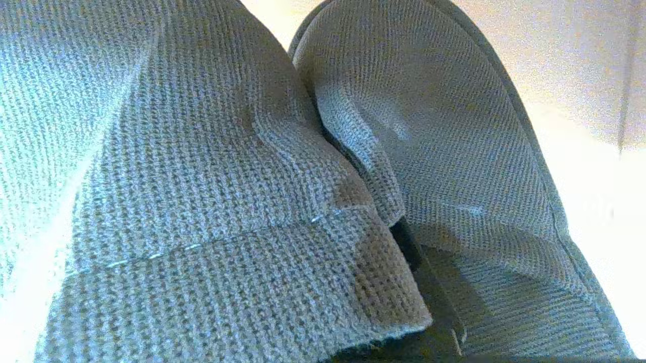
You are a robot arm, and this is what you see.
1. Find the distance between the surface at [621, 62] and the camera. Round it. Tell me briefly.
The camera is 10 inches from the surface at [621, 62].
2. What's the camera depth reading for the surface at [530, 85]? Round it. Tell me briefly.
10 inches or so.
3. Quick sanity check: the surface at [588, 228] more than 20 inches out from the camera?
No
4. From the viewpoint of this shot, is the surface at [601, 118] under 5 inches away?
No
5. If you measured straight from the surface at [593, 143] to the surface at [534, 45] with a ruler, what would you get? Round it. Tell me briefly.
3 inches or so.
